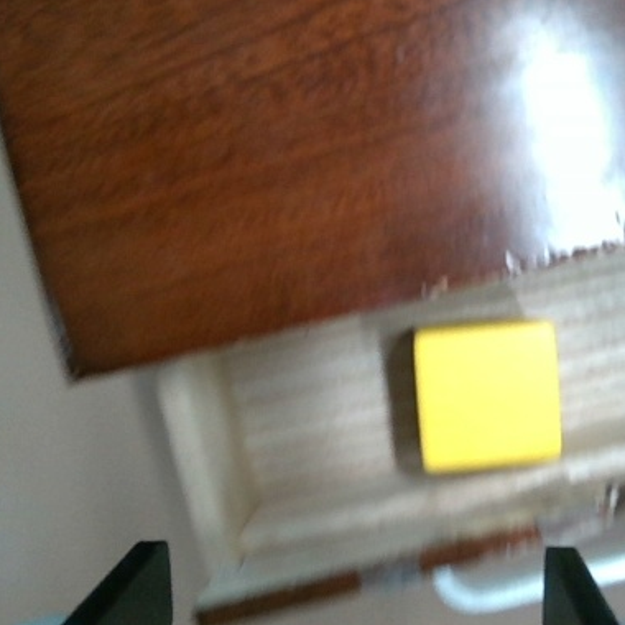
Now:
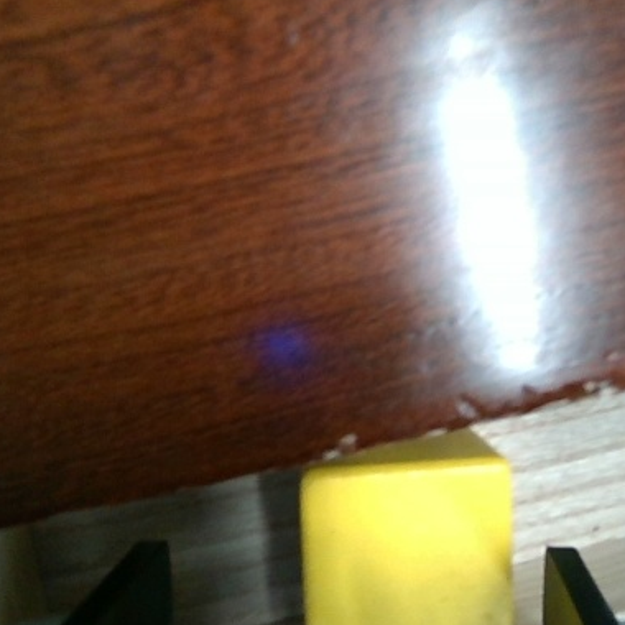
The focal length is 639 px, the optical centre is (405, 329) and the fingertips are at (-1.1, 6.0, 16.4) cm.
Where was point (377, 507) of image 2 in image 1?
[464, 354]
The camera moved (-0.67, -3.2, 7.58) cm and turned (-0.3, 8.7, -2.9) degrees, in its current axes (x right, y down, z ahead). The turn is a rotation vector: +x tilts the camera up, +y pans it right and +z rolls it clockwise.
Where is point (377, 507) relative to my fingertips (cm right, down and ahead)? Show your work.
Same point in image 1: (464, 354)
Lens distortion: small
Corrected for the turn = (464, 354) rotated by (0.3, -8.7, 2.9) degrees = (366, 351)
Shift in y = 351 - 507 = -156 px
Pixels from centre = 351 - 329 = 22 px
Depth = (focal length * move down - pixels from centre * move ahead) / shift = (639 * (-3.2) - 22 * 7.58) / (-156) = (-2044.8 - 166.76) / (-156) = -2211.56 / (-156) = 14.2 cm
Right of the camera = (x - centre x) * depth / focal length = (377 - 405) * 14.2 / 639 = -0.6 cm
Down from the camera = (y - centre y) * depth / focal length = (507 - 329) * 14.2 / 639 = 4.0 cm
From the fingertips = (right, down, depth) - fingertips = (-0.6, 4.0, 14.2) - (-1.1, 6.0, 16.4) = (0.5, -2.0, -2.2) cm
If I closed now, would that point be between the fingertips? no
